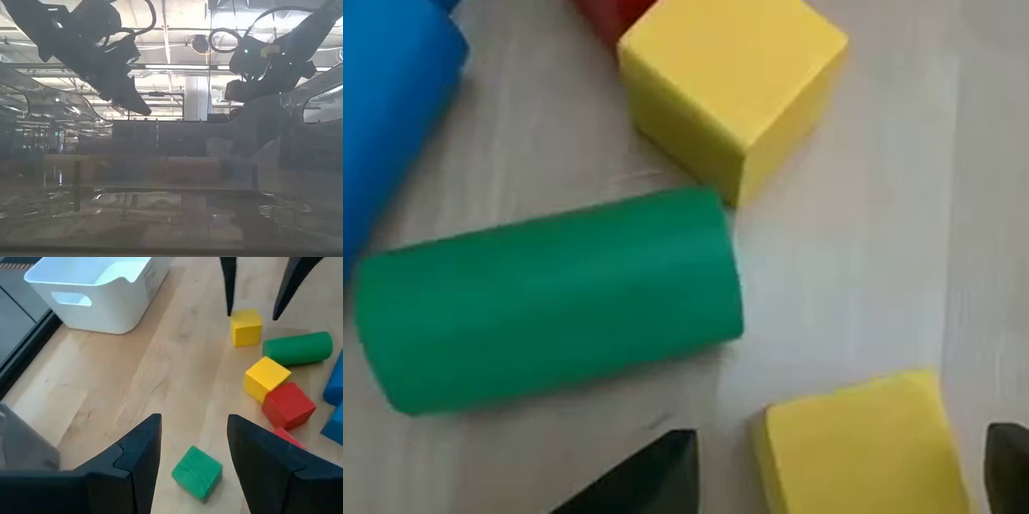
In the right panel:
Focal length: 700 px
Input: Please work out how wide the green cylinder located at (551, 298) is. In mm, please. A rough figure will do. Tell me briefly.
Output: Just about 29 millimetres.
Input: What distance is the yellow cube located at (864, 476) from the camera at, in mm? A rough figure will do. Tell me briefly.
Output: The camera is 112 millimetres from the yellow cube located at (864, 476).
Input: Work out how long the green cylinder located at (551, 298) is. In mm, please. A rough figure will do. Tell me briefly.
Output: That's around 60 millimetres.
